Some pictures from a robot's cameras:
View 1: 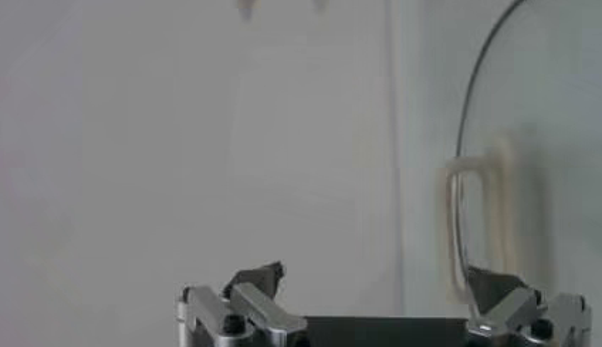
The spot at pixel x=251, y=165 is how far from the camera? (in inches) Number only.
26.7
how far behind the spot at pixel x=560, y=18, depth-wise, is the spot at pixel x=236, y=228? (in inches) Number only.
16.8
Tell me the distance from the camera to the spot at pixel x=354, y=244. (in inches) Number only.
26.6
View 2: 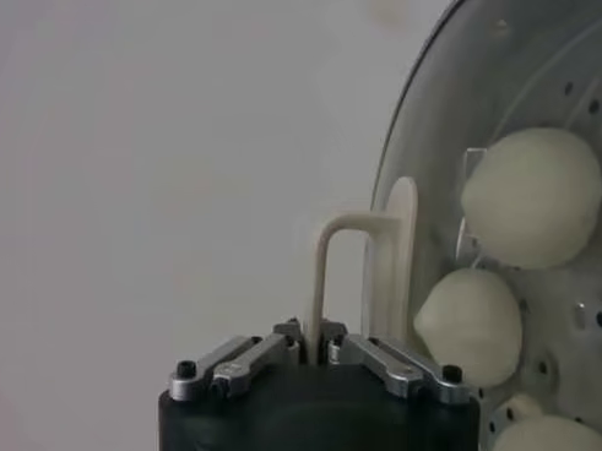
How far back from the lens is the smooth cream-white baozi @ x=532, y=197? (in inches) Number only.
8.2
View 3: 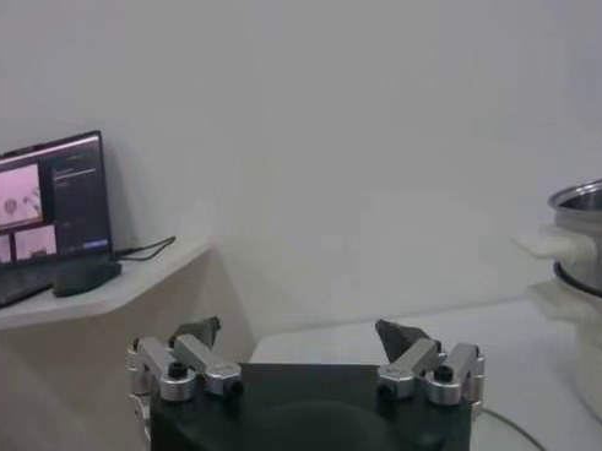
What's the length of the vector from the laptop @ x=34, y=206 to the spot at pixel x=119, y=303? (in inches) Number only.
18.1
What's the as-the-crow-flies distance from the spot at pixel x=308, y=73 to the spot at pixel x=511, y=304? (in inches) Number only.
21.4
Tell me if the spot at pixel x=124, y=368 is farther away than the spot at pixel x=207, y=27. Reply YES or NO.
YES
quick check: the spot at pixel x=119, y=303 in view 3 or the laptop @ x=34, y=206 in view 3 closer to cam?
spot at pixel x=119, y=303 in view 3
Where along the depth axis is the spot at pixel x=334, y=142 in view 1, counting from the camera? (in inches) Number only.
26.6
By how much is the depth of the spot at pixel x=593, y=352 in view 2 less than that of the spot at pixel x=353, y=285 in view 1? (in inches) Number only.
18.8
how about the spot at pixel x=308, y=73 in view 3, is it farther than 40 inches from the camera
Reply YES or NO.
NO
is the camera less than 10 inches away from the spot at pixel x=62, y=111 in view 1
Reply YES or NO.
NO
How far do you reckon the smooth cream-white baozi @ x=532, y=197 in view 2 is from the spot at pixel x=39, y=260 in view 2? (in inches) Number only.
21.6
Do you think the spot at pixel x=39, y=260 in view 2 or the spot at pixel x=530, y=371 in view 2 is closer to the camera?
spot at pixel x=530, y=371 in view 2
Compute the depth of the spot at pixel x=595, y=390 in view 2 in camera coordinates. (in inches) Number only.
7.8
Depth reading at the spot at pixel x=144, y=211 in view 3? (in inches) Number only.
32.0
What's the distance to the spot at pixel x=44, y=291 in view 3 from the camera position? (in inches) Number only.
22.8
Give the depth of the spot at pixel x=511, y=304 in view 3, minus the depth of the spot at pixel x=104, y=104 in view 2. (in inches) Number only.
7.5
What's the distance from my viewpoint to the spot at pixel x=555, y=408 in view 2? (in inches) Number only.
8.7
